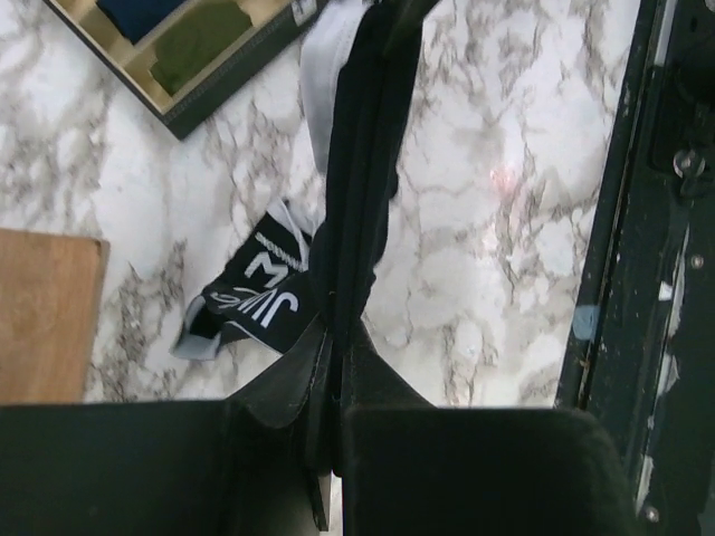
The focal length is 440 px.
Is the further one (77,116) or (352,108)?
(77,116)

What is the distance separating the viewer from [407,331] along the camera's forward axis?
411 mm

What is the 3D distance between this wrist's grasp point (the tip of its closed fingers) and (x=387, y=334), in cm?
26.6

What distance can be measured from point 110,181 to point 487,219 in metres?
0.367

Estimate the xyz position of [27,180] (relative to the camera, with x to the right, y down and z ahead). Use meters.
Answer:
(-0.322, -0.090, 0.418)

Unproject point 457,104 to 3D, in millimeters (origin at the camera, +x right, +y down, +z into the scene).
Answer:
(97, -168, 434)

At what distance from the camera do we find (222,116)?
1.403 ft

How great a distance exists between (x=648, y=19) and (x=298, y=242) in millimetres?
424

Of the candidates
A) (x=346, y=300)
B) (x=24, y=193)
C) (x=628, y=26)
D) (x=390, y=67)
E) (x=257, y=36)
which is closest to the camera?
(x=346, y=300)

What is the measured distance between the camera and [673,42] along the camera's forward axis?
1.440 ft

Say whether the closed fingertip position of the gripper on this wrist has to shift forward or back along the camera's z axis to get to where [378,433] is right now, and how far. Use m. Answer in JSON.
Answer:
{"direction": "back", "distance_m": 0.117}

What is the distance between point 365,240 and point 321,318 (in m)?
0.028

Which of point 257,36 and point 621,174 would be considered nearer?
point 257,36

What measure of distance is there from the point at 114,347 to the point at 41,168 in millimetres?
190

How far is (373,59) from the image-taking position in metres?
0.152

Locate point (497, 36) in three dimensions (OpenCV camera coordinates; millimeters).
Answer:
(140, -242, 442)

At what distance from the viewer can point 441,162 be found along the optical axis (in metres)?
0.428

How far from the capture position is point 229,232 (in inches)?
16.40

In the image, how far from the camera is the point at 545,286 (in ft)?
1.371

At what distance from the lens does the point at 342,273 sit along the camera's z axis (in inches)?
5.24

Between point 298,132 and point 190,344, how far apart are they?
22.7cm

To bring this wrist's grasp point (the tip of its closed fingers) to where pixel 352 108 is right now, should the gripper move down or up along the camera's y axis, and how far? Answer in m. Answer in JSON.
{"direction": "up", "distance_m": 0.074}

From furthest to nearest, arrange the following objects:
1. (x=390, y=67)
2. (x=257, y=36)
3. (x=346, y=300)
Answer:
(x=257, y=36) → (x=390, y=67) → (x=346, y=300)

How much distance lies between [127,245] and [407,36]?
354 millimetres

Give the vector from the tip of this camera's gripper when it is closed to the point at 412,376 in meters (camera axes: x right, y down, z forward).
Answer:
(0.055, 0.078, 0.258)

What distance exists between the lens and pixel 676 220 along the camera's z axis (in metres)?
0.425

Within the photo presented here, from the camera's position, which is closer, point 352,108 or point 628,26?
point 352,108
